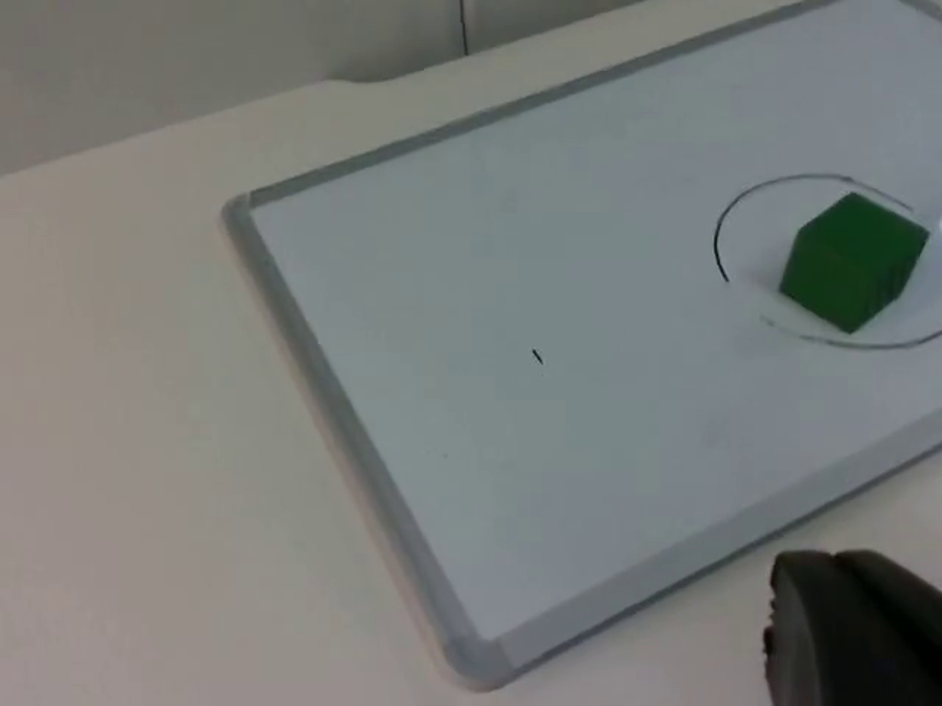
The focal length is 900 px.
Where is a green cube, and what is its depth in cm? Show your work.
Pixel: (855, 256)
Opposite edges: (822, 316), (879, 205)
Size in pixels = sqrt((879 - 822)^2 + (316 - 205)^2) = 125 px
True size ≈ 6.7 cm
Distance from the camera = focal length * true size / size in pixels = 900 * 6.7 / 125 = 48.2 cm
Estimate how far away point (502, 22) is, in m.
0.785
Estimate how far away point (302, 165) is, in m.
0.653
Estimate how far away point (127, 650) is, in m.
0.415
